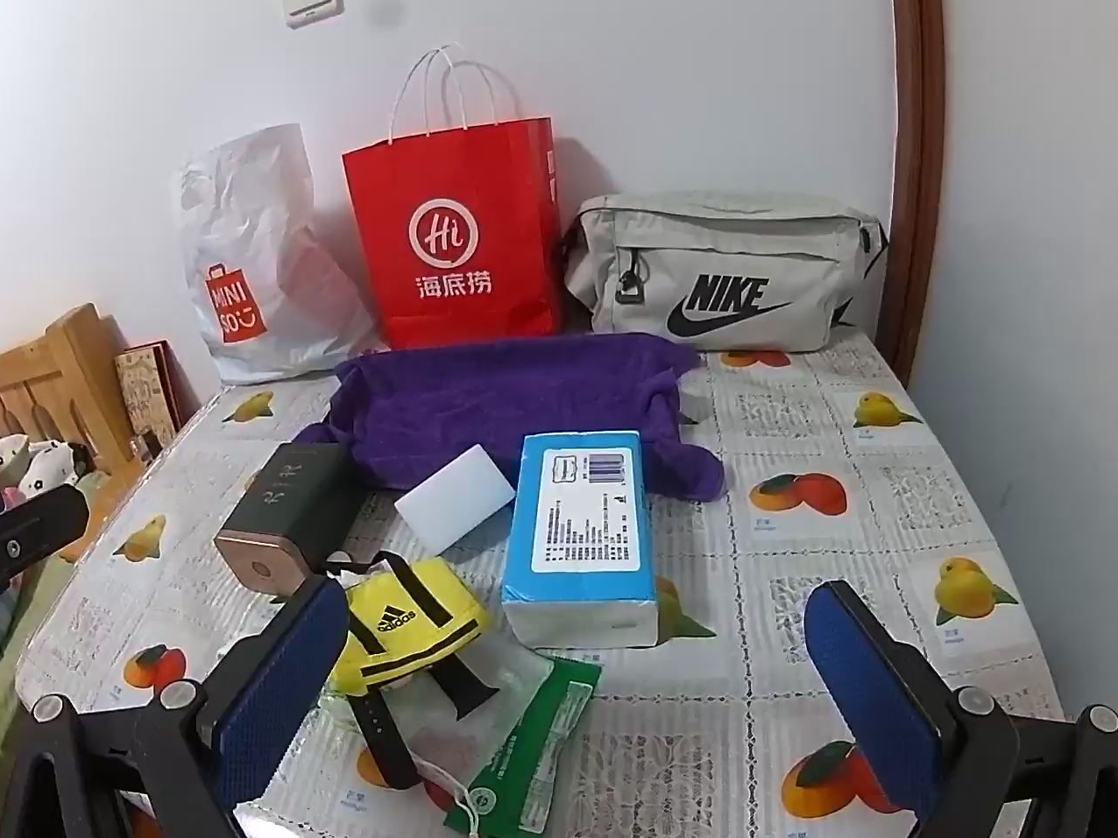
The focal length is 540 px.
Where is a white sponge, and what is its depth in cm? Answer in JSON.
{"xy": [466, 489], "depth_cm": 39.7}
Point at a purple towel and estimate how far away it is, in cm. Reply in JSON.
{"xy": [407, 410], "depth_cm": 56.5}
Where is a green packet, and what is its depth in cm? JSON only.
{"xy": [510, 797], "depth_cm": 24.2}
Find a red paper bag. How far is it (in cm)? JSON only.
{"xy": [456, 212], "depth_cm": 57.0}
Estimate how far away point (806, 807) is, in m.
0.221
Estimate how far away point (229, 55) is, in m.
0.536
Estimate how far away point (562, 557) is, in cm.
31.7
